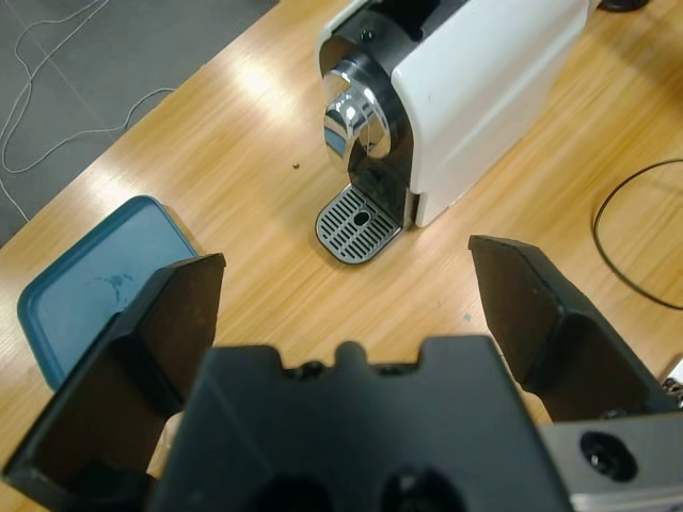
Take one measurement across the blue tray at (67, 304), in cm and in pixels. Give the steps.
Actual size ≈ 24.1 cm
Opposite edges: (31, 347), (168, 216)
Apparent size = √((168 − 31)² + (347 − 216)²) = 190 px
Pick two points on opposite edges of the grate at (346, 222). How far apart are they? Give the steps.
Actual size ≈ 8.1 cm
Opposite edges: (328, 205), (378, 251)
Apparent size = √((378 − 328)² + (251 − 205)²) = 68 px
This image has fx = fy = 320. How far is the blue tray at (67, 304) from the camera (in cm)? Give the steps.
Distance = focal length × actual size / apparent size = 320 × 24.1 / 190 = 40.6 cm
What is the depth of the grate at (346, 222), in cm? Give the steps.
Distance = focal length × actual size / apparent size = 320 × 8.1 / 68 = 38.1 cm
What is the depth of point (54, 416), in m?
0.056
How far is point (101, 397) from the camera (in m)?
0.067
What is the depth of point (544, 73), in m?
0.263
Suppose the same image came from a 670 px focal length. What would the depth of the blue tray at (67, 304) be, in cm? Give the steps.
Distance = focal length × actual size / apparent size = 670 × 24.1 / 190 = 85.0 cm
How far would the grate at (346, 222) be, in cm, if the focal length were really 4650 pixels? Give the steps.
Distance = focal length × actual size / apparent size = 4650 × 8.1 / 68 = 553.9 cm
